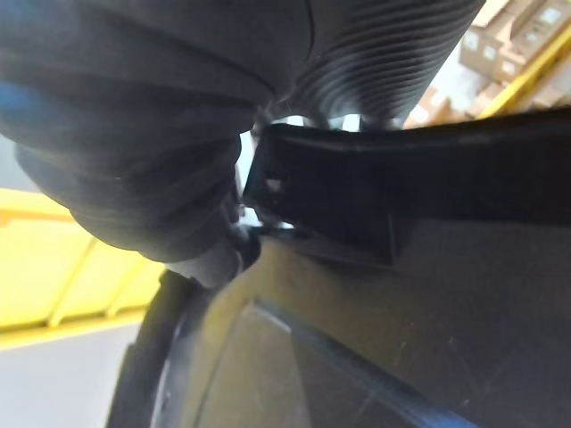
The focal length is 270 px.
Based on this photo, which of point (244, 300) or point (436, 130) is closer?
point (436, 130)

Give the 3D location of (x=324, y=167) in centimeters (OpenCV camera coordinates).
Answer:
(1.4, -1.8, 8.5)

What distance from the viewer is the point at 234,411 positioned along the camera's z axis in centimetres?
8.8

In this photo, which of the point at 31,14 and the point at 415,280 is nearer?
the point at 31,14

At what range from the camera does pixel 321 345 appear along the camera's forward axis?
0.252 ft

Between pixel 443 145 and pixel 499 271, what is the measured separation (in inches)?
1.21

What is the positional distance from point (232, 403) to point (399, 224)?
0.078 metres

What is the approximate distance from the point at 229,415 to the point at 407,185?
0.299 feet

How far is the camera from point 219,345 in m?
0.097

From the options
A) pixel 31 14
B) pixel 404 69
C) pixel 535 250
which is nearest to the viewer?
pixel 31 14

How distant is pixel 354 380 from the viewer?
0.066 m

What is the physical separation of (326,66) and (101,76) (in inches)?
4.10

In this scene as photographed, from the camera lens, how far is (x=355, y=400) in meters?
0.064

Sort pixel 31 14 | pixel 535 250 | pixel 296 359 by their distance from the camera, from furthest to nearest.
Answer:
pixel 296 359 > pixel 535 250 > pixel 31 14

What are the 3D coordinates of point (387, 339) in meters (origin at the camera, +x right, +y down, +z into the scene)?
(0.026, 0.028, 0.065)

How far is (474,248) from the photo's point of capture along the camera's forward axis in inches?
2.52

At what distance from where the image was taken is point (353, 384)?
6.6 cm

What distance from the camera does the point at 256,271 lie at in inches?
3.88

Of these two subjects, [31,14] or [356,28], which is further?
[356,28]

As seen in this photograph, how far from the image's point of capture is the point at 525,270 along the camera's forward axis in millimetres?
55

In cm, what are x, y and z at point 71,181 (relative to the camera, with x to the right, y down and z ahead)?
(-3.4, -0.7, 4.4)

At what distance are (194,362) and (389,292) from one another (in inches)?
3.00
